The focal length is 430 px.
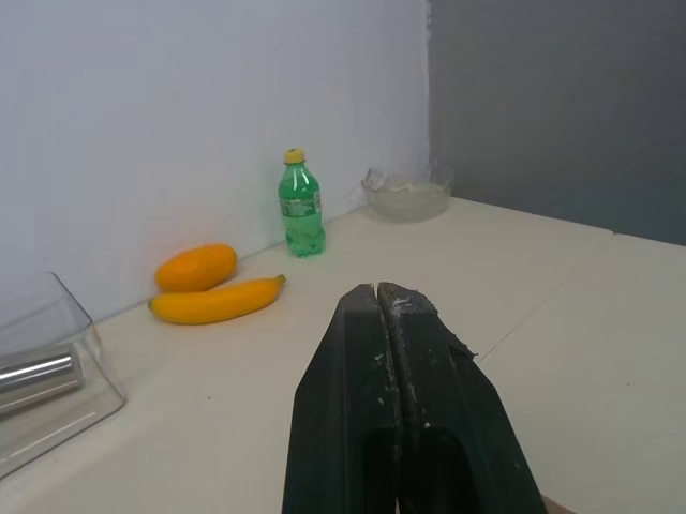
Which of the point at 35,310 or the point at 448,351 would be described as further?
the point at 35,310

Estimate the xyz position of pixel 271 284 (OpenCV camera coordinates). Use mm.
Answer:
(-91, 33, 542)

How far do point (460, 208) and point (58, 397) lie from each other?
25.44 inches

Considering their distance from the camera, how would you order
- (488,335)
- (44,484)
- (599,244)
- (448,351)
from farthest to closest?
1. (599,244)
2. (488,335)
3. (44,484)
4. (448,351)

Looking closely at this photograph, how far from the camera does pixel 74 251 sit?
505 mm

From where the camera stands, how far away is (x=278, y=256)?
0.665 m

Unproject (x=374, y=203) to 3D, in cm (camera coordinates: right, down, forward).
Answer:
(5.6, -9.7, 75.4)

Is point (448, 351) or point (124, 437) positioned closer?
point (448, 351)

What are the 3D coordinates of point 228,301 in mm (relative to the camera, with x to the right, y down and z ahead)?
(-138, 52, 515)

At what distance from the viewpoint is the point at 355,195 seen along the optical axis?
79.2 cm

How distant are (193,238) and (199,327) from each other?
0.147m

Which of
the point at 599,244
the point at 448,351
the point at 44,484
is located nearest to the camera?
the point at 448,351

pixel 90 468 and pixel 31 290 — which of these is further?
pixel 31 290

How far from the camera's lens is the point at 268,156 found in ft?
2.119

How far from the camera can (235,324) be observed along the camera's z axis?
513 millimetres

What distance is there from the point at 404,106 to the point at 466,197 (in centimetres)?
21.9

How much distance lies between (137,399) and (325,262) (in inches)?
12.16

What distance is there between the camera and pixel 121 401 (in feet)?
1.362

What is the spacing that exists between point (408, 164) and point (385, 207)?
0.169 meters

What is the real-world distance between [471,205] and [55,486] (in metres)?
0.697

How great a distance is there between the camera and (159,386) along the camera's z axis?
43.1 cm

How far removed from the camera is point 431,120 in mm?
854

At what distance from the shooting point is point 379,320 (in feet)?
0.247
